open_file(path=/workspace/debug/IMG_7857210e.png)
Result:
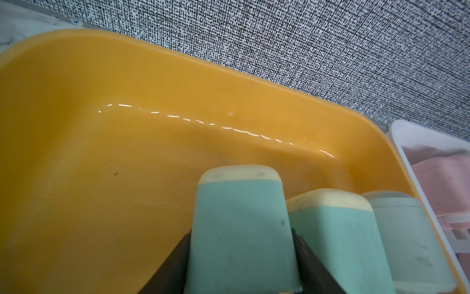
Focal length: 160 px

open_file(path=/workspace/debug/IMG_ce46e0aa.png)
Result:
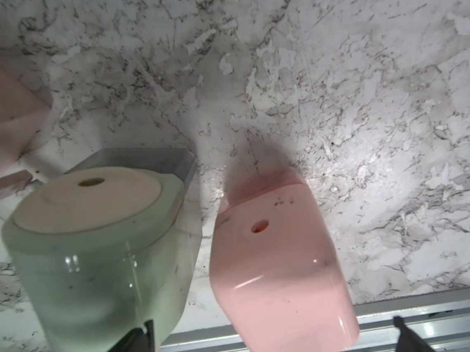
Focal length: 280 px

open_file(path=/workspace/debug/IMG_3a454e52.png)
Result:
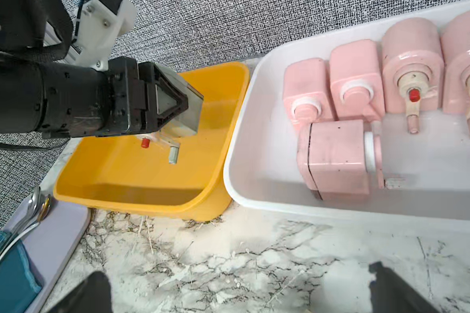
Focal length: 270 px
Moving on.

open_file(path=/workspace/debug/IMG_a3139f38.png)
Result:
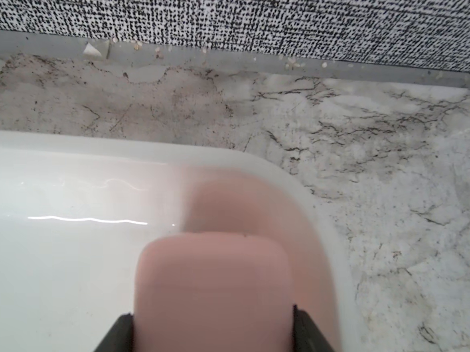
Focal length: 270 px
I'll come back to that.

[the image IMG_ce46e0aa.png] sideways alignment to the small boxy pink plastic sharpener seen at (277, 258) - 0.4 cm right.
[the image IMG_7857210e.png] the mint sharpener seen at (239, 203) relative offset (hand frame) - 0.1 cm left, 3.0 cm up and 0.2 cm back.
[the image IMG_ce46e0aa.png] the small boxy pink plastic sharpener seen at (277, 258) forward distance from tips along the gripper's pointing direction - 1.7 cm.
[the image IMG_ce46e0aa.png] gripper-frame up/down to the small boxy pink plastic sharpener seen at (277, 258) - 1.9 cm up.
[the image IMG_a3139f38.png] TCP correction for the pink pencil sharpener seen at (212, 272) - 0.1 cm right and 3.0 cm up.
